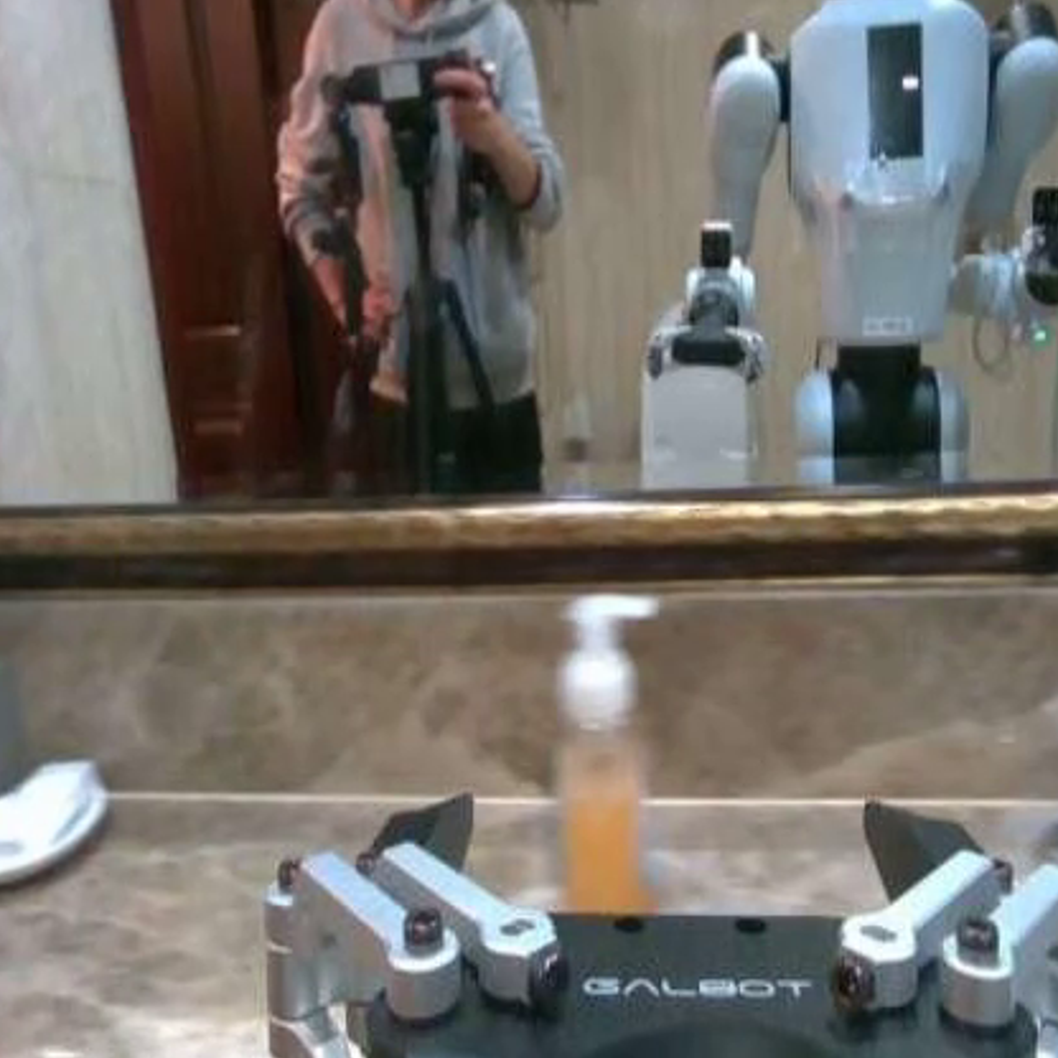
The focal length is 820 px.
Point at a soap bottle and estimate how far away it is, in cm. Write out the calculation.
Location: (604, 756)
Endpoints: (560, 754), (644, 755)
Size in pixels = sqrt((644 - 560)^2 + (755 - 754)^2) = 84 px
Actual size ≈ 4.4 cm
Distance from the camera = focal length * actual size / size in pixels = 820 * 4.4 / 84 = 43.0 cm
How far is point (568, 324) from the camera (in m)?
2.521
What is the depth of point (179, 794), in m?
0.559
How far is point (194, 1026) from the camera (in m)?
0.396
